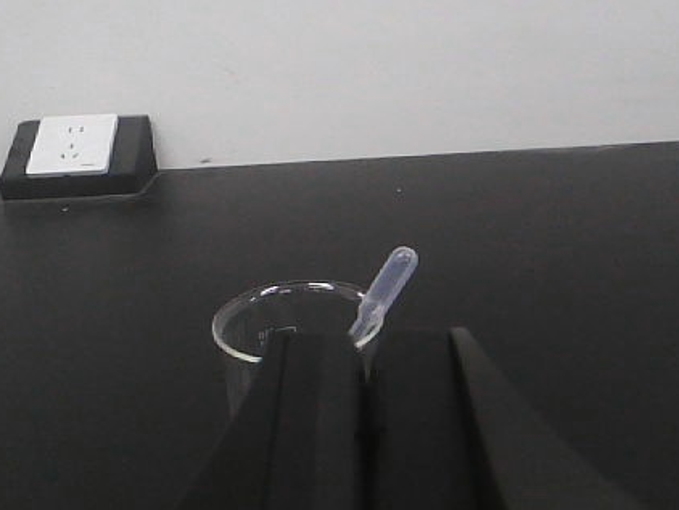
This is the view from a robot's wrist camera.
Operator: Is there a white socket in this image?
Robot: Yes.
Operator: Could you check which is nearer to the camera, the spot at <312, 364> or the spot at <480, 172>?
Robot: spot at <312, 364>
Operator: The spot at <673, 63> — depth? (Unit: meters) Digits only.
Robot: 0.872
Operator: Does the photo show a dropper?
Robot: Yes.
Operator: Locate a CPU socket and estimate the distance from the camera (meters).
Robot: CPU socket not found.
